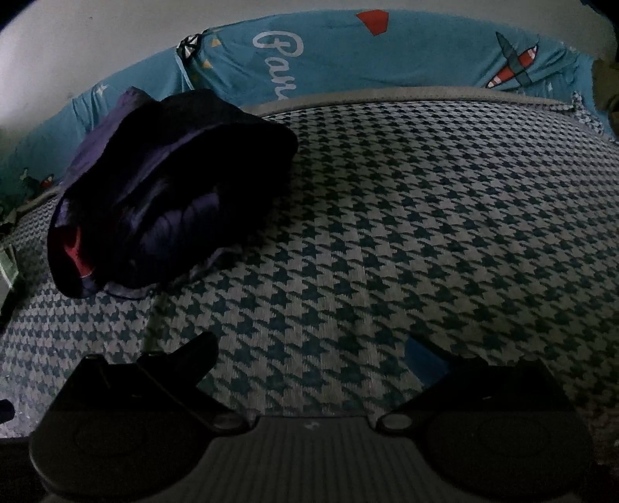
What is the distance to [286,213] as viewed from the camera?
26.9 centimetres

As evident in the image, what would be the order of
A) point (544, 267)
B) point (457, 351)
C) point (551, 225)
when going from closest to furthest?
point (457, 351) < point (544, 267) < point (551, 225)

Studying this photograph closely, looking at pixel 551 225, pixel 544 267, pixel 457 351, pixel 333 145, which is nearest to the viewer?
pixel 457 351

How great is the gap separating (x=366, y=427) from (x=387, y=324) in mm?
134

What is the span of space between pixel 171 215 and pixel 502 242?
0.885 ft

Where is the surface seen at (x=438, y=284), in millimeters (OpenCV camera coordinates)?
(91, 11, 196)

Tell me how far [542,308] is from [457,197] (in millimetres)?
135

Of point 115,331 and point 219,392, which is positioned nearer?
point 219,392

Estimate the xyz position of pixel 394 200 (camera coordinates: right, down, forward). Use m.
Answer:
(0.077, -0.066, 0.261)

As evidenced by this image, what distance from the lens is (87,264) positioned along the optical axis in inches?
6.94

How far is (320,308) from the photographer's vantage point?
0.200 m

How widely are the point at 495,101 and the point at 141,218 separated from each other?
58.0cm

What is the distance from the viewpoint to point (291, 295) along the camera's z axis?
0.210 m

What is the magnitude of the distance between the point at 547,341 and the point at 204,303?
26.3cm

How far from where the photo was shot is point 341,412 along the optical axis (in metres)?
0.151

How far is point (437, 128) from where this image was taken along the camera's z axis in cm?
33.2

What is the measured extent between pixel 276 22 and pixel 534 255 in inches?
19.46

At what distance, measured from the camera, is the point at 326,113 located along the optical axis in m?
0.387

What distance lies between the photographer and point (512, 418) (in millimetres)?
49

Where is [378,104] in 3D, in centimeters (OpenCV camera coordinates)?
(10.3, -26.1, 39.5)

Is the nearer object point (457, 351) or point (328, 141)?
point (457, 351)

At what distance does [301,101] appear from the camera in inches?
16.31

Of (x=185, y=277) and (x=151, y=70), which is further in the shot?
(x=151, y=70)
